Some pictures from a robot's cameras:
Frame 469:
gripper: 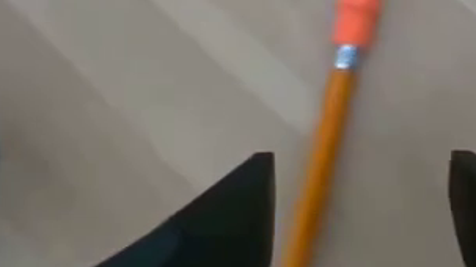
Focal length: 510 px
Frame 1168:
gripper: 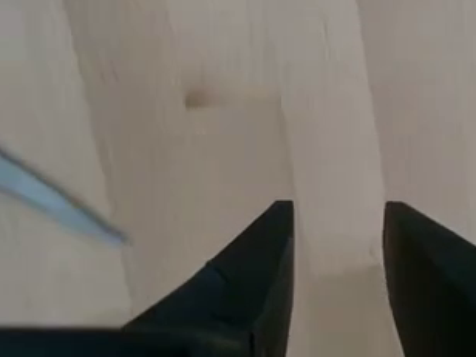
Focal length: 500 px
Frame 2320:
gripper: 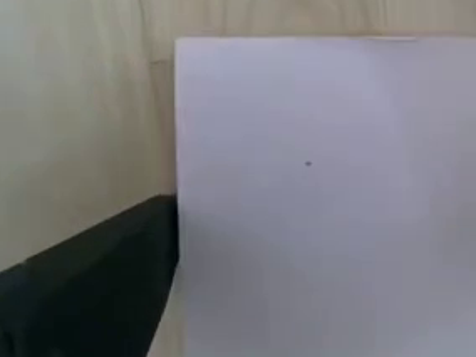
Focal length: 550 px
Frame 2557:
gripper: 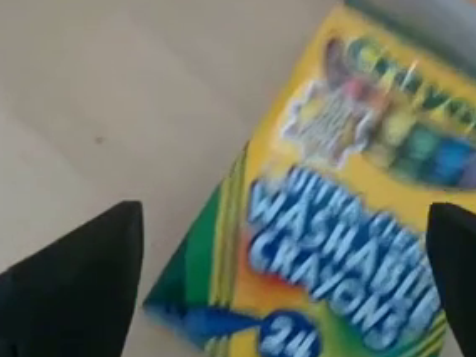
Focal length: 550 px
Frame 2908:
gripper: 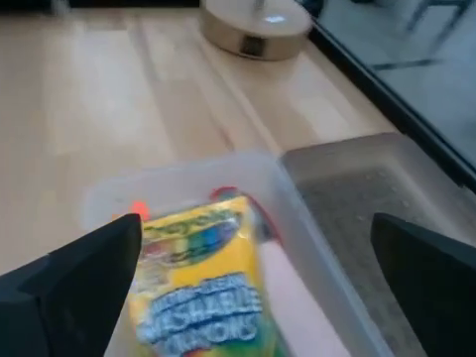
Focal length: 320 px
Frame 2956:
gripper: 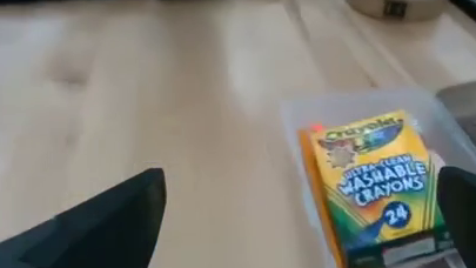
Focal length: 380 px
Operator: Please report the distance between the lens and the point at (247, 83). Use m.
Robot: 0.382
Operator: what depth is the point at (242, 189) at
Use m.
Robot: 0.287
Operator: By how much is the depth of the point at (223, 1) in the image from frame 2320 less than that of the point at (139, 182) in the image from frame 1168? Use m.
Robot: 0.150
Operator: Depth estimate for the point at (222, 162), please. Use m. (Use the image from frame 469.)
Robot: 0.156
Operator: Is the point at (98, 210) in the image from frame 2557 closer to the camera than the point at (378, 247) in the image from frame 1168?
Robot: Yes
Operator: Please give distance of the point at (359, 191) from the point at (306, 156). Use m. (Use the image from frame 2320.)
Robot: 0.013
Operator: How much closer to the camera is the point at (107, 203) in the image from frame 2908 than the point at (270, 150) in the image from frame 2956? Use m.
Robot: 0.085
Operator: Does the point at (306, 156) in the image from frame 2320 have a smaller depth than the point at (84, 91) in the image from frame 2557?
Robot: Yes
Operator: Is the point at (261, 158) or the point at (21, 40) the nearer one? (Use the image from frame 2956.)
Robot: point at (261, 158)
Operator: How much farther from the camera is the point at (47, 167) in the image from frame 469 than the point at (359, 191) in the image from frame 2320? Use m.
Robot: 0.067
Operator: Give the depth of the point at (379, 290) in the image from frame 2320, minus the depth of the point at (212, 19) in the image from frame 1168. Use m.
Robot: -0.135
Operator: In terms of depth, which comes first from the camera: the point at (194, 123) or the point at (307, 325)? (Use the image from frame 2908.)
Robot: point at (307, 325)
